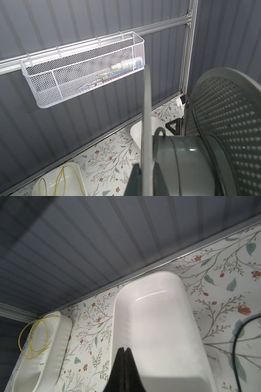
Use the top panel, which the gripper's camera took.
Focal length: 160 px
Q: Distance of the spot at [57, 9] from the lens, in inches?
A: About 19.5in
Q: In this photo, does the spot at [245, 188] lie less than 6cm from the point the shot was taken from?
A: No
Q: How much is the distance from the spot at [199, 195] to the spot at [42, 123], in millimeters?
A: About 690mm
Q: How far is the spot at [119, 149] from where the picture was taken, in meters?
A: About 0.781m
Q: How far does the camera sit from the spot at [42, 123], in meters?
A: About 0.671m
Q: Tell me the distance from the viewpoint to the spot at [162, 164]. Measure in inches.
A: About 4.3in
